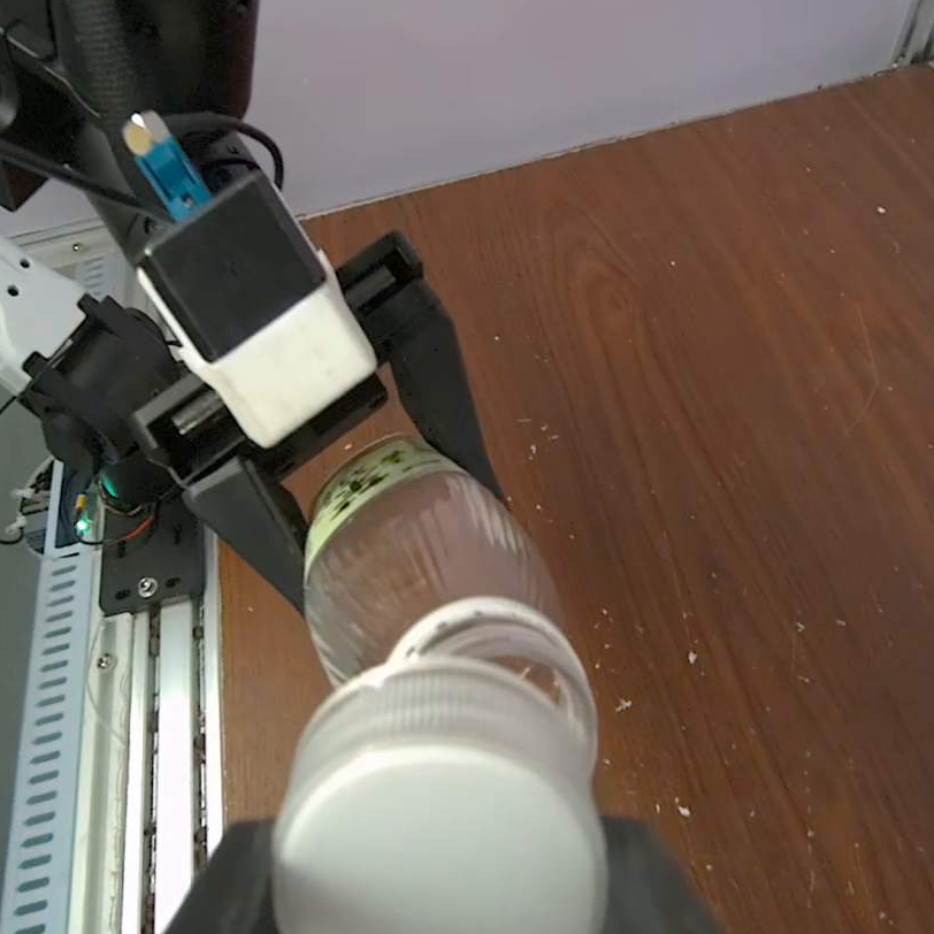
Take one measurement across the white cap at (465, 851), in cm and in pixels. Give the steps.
Actual size ≈ 3.6 cm
Endpoints: (275, 851), (604, 851)
Apparent size = 604 − 275 = 329 px
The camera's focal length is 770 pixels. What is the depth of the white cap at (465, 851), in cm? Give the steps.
Distance from the camera = focal length × actual size ÷ apparent size = 770 × 3.6 ÷ 329 = 8.4 cm
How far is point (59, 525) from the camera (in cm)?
57.1
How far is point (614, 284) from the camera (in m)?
0.642
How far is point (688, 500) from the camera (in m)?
0.519
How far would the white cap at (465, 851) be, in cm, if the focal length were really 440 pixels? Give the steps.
Distance from the camera = focal length × actual size ÷ apparent size = 440 × 3.6 ÷ 329 = 4.8 cm
